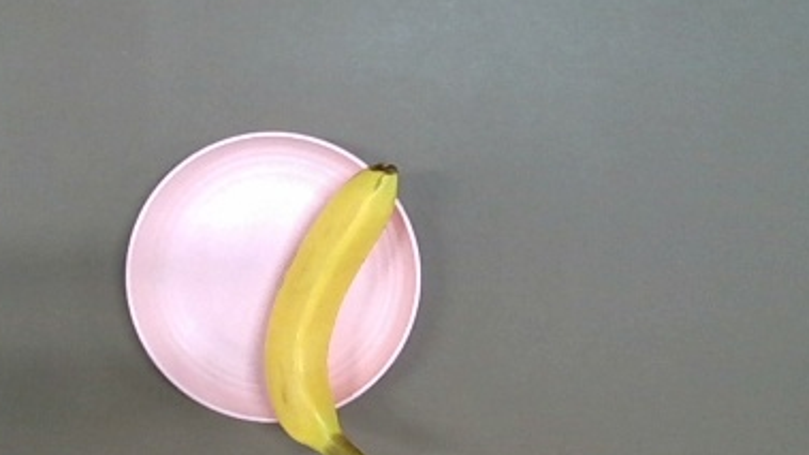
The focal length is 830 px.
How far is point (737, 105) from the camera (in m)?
0.56
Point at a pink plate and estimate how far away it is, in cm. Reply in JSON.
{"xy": [220, 227], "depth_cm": 56.5}
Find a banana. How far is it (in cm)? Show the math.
Location: (336, 248)
Edges: (310, 447), (340, 188)
Apparent size = √((340 − 310)² + (447 − 188)²) = 261 px
Real size ≈ 16.8 cm
Distance = focal length × real size ÷ apparent size = 830 × 16.8 ÷ 261 = 53.4 cm
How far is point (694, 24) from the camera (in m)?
0.55
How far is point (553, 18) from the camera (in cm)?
55.3
